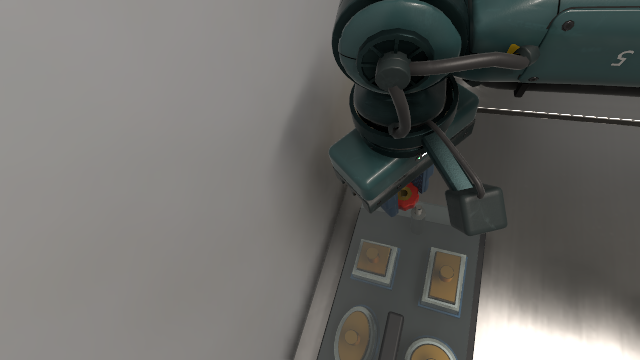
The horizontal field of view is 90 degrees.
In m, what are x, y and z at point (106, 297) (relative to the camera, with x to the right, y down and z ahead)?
(-0.102, 0.056, 0.155)

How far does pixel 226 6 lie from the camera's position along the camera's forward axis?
19.7cm

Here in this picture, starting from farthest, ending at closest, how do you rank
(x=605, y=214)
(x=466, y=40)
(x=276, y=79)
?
(x=605, y=214), (x=276, y=79), (x=466, y=40)

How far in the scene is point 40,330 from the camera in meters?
0.130

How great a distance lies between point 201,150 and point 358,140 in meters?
0.110

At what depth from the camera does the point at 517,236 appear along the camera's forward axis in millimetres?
418

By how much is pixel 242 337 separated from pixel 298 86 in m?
0.233

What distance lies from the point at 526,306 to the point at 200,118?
1.344 ft

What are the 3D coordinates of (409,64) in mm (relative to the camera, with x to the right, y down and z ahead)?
(39, -51, 142)

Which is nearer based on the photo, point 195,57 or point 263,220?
point 195,57

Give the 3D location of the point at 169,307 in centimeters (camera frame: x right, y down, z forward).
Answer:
(-9.1, 7.7, 19.5)

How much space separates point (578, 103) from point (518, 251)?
262 millimetres

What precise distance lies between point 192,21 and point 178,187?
0.092 metres

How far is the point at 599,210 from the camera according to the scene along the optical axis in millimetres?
411

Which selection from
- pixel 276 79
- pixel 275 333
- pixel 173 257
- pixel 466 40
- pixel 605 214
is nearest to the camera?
pixel 466 40

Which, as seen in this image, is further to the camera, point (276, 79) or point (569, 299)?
point (569, 299)

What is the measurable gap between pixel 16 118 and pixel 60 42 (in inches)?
1.26

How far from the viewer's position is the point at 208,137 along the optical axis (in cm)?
20.2

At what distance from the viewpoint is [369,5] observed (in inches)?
5.21

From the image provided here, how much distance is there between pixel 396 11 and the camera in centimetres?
12.9

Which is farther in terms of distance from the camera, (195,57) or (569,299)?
(569,299)

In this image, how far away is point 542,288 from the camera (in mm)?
384

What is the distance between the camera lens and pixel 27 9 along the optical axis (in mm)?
109
